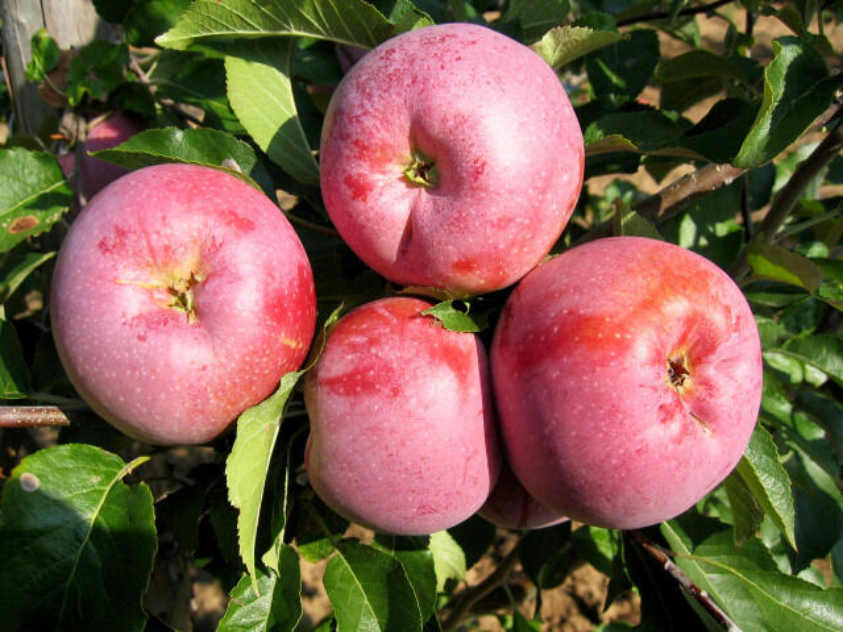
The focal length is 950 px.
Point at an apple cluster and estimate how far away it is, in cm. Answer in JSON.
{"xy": [389, 371], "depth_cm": 27.0}
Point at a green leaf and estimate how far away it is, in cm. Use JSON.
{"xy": [254, 464], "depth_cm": 26.8}
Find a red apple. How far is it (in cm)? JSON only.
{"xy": [626, 379], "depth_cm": 25.6}
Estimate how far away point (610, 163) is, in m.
0.350
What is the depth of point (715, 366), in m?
0.272
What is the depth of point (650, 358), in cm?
25.9
